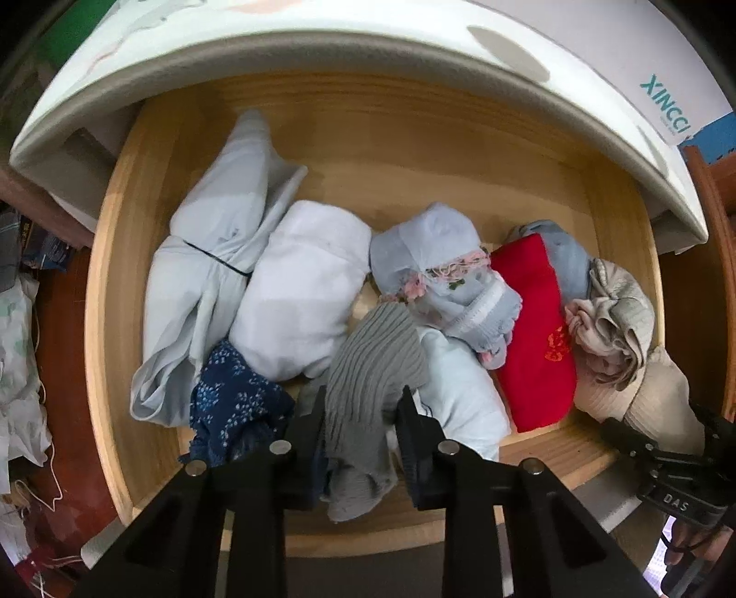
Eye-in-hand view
Report the depth value at the grey ribbed underwear at x=373, y=364. Answer in inches. Answer in a sentence.
The grey ribbed underwear at x=373, y=364 sits 4.2 inches from the camera.
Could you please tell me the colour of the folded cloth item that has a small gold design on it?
It is bright red.
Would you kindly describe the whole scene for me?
A light wooden drawer or tray holds several folded and rolled fabric items in white, grey, blue, red and beige. A black two-fingered gripper reaches in from the bottom, near a grey ribbed piece of fabric. White surfaces curve above the drawer, and some clutter is visible around the edges.
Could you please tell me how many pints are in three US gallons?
There are 24 US pints in three US gallons.
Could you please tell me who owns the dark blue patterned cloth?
Sorry, the photo can't show that.
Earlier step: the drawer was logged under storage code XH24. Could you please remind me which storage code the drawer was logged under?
Storage code XH24.
